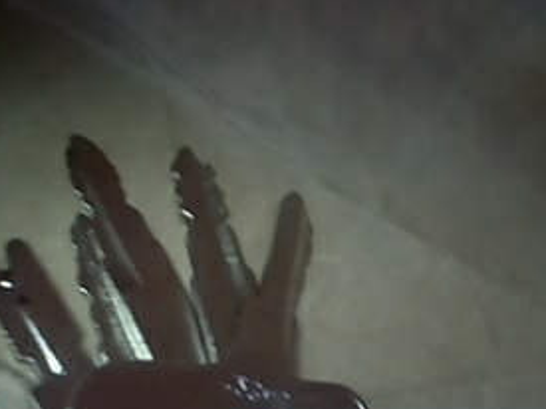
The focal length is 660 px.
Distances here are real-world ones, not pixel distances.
The segment joining the spot at (463, 296) and the spot at (497, 32) has a length of 3.5 cm.
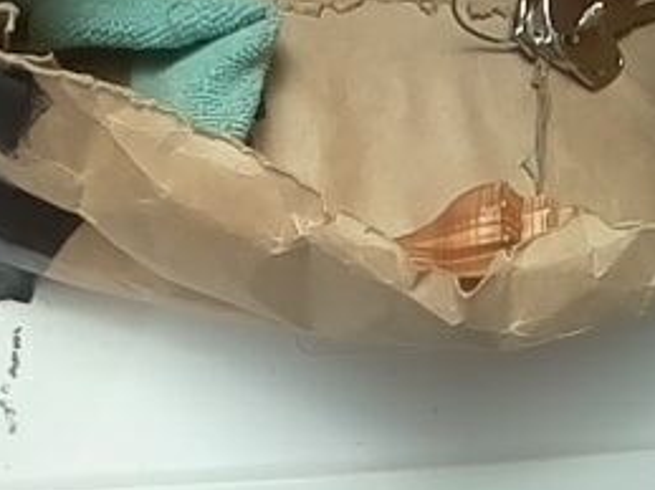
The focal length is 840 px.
The segment joining the spot at (577, 390) and the spot at (266, 49) has a length of 15.0 cm.
